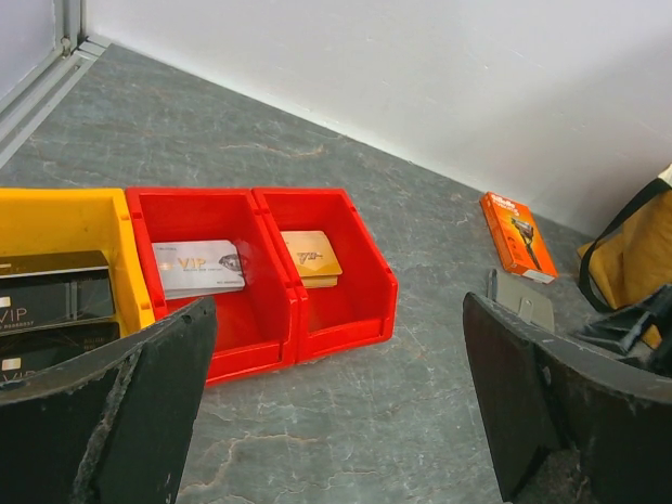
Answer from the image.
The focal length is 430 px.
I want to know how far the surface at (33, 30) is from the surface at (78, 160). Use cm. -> 22.6 centimetres
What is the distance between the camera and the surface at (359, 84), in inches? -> 27.9 inches
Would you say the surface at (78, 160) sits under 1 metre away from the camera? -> yes
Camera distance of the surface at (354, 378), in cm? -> 44.9 centimetres
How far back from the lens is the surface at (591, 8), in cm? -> 62.5 centimetres
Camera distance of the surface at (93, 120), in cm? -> 51.9 centimetres
